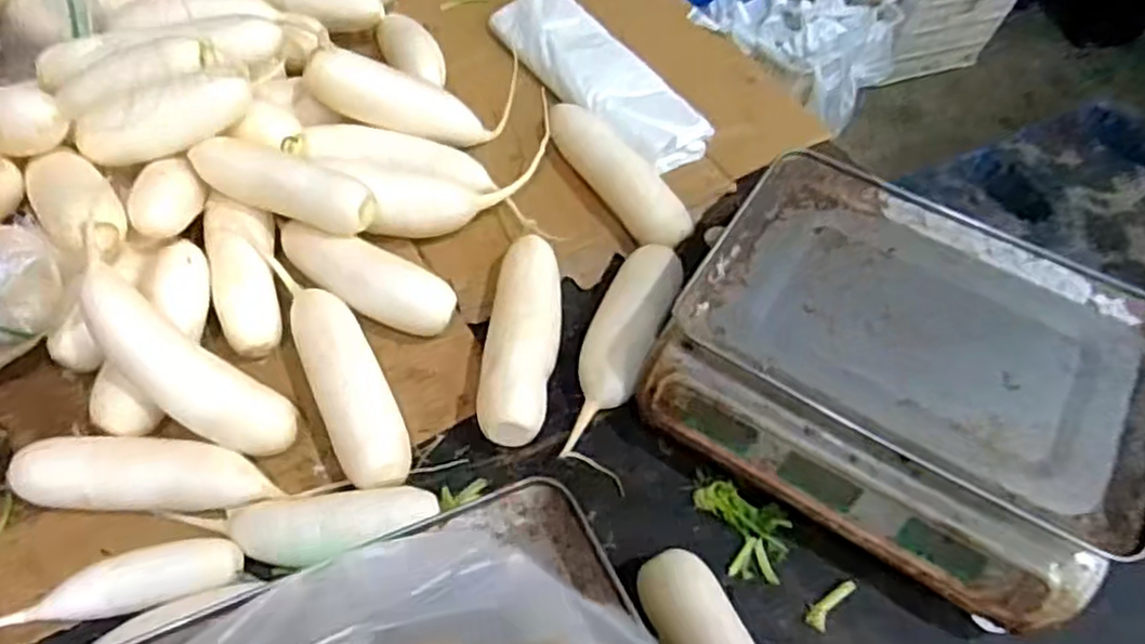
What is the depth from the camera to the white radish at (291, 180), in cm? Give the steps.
Edge pixels: (186, 153), (373, 217)
Real size across the line of sight ≈ 17.6 cm
Apparent size = √((373 − 186)² + (217 − 153)²) = 198 px
Focal length ≈ 770 px
Depth = focal length × real size ÷ apparent size = 770 × 17.6 ÷ 198 = 68.4 cm
